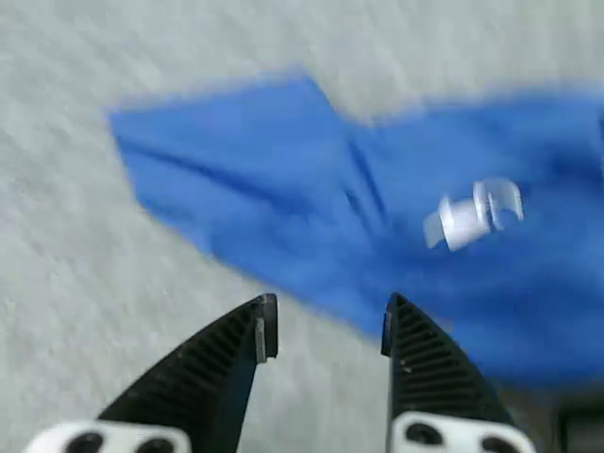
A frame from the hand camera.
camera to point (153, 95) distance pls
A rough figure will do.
Around 22 centimeters
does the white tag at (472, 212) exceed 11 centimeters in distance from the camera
Yes
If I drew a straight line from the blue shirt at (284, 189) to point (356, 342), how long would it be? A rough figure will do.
Around 10 centimeters
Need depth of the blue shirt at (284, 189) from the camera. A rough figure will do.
Around 21 centimeters
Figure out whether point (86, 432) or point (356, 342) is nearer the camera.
Point (86, 432)
